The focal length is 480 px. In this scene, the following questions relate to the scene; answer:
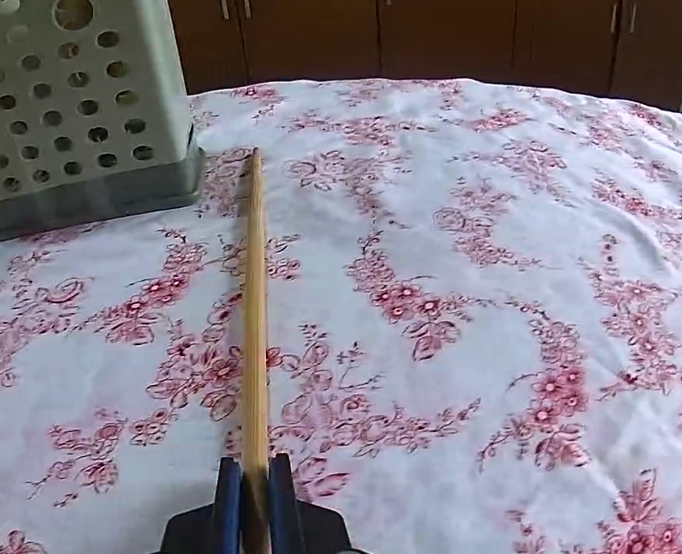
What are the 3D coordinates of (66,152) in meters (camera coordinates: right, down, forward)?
(-0.120, -0.061, 0.187)

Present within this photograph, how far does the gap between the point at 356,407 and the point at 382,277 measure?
0.057 meters

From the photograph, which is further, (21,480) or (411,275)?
(411,275)

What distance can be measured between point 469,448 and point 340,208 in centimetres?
12.0

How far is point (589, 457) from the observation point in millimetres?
124

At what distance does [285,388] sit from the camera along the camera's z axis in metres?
0.142

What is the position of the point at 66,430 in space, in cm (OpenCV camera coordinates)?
(-8.5, 4.7, 12.8)

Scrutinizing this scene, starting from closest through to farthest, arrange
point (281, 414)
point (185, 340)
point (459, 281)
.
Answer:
point (281, 414) < point (185, 340) < point (459, 281)

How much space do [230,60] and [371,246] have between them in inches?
48.39

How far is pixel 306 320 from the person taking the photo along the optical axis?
0.163 metres

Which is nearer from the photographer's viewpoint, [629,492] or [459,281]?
[629,492]

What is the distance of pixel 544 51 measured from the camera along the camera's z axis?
1.260 meters

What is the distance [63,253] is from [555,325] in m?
0.207

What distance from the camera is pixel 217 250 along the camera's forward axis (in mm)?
191

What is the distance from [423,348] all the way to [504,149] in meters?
0.160

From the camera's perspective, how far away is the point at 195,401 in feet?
0.451

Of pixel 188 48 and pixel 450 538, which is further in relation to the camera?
pixel 188 48

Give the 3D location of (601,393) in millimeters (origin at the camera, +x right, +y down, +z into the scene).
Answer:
(88, 34, 140)

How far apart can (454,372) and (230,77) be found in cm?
130.6

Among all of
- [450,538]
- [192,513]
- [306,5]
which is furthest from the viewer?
[306,5]

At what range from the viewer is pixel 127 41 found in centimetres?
16.0

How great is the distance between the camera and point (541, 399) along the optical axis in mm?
139

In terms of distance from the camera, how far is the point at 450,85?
33.0 cm
